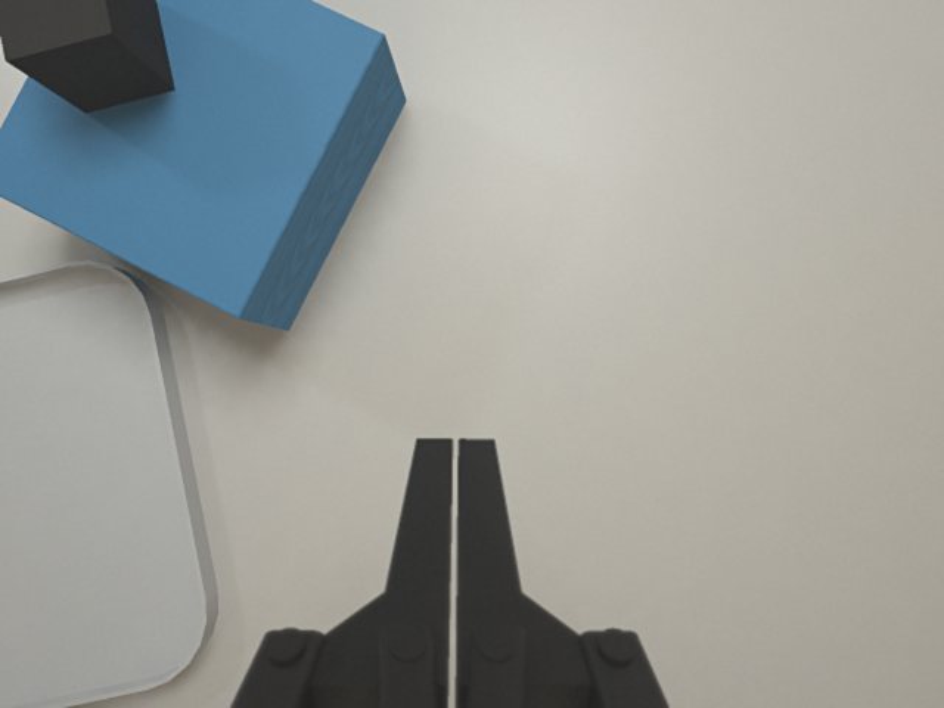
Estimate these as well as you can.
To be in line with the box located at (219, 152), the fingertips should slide 9.3 cm to the left.
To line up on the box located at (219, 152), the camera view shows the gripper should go up.
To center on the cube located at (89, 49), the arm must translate left.
